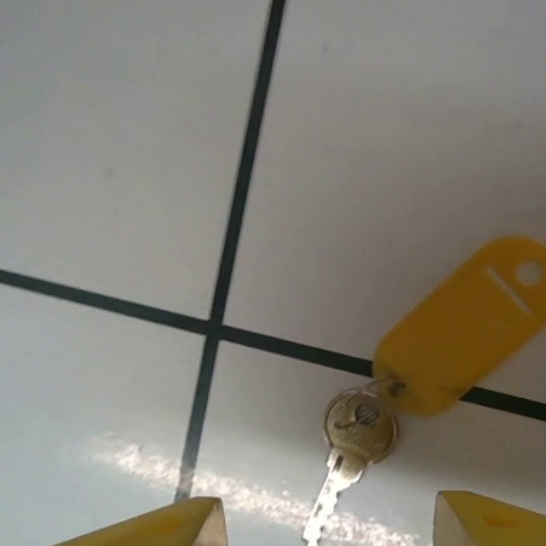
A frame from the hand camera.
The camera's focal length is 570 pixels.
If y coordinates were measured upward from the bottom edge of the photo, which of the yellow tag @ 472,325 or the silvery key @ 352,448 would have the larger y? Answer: The yellow tag
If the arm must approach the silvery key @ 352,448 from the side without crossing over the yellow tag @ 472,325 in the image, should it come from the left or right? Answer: Left
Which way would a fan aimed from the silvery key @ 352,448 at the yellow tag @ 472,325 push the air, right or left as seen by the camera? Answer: Right
